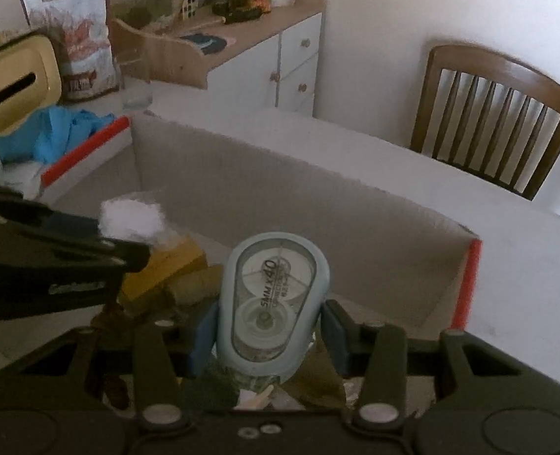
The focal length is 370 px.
What's the camera's distance to the surface at column 363, row 166? -> 40.9 centimeters
What's the camera's distance to the surface at column 36, row 132? -> 38.4 centimeters
What's the camera's distance to the surface at column 5, row 234? -> 10.6 centimeters
What's the camera's distance to the surface at column 530, row 53? -> 73.7 centimeters
What's the camera's distance to the surface at column 231, row 288? -> 14.2 centimeters
What's the camera's distance to the surface at column 56, row 19? -> 40.5 centimeters
Need depth of the surface at column 217, row 52 from the camera. -> 57.8 centimeters
